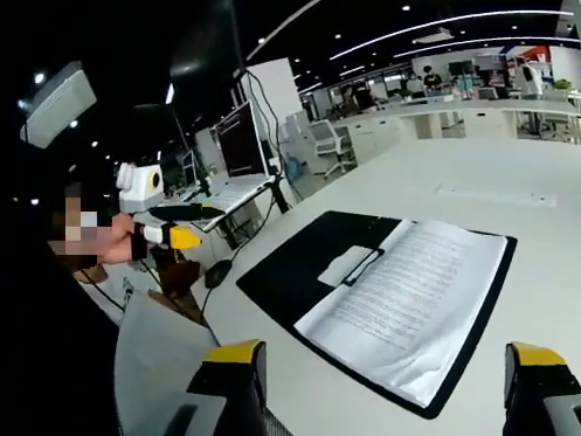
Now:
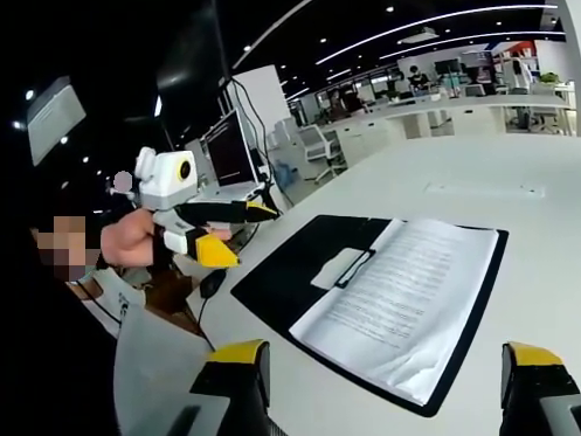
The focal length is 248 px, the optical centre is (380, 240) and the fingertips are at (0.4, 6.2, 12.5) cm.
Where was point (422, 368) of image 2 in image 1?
[426, 371]
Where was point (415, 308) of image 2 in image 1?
[422, 310]
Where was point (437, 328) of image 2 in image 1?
[442, 332]
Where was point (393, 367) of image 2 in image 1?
[397, 368]
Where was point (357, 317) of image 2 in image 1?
[363, 316]
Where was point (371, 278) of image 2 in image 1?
[378, 278]
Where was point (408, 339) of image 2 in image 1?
[414, 341]
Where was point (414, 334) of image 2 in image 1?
[419, 337]
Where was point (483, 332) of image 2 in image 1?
[487, 338]
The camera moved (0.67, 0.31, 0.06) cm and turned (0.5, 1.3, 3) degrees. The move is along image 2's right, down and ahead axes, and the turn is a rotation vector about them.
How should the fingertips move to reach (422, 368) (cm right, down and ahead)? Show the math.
Same point in image 1: (426, 371)
Lens distortion: too large to triangulate
Depth ≈ 22.6 cm
Right of the camera ≈ 4.2 cm
Down from the camera ≈ 13.2 cm
Offset = (right, down, depth) - fingertips = (4.2, 13.2, 22.6) - (0.4, 6.2, 12.5) = (3.8, 7.0, 10.1) cm
If I closed now, would that point be between the fingertips? no
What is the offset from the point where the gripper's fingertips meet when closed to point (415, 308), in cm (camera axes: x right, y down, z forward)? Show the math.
Same point in image 1: (422, 310)
Lens distortion: small
Without the rotation = (422, 310) rotated by (-0.5, -1.3, -3) degrees = (420, 310)
Disparity in x = 420 - 415 = 5 px, too small to triangulate
Depth ≈ 30.2 cm
Right of the camera ≈ 4.4 cm
Down from the camera ≈ 8.6 cm
Offset = (right, down, depth) - fingertips = (4.4, 8.6, 30.2) - (0.4, 6.2, 12.5) = (4.0, 2.4, 17.7) cm
If I closed now, would that point be between the fingertips? no
